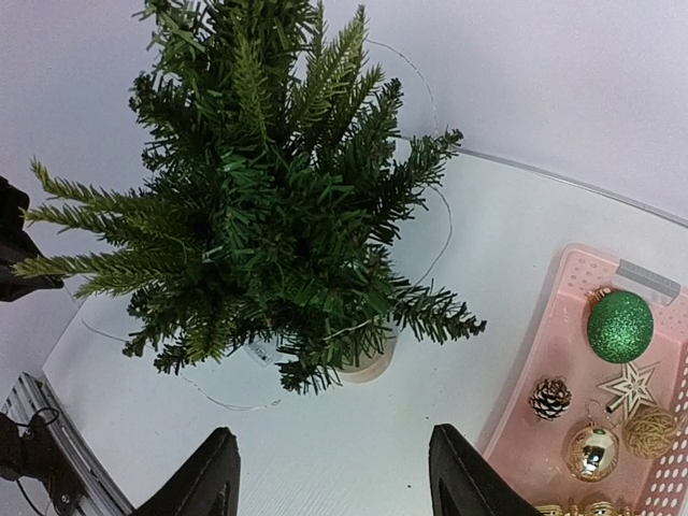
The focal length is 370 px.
If the pine cone is the target, which direction of camera turn would worsen the aim, left or right?
A. left B. right
A
If the image is covered over from the top downward, is the gold bauble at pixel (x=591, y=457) hidden before the green glitter ball?
A. no B. yes
A
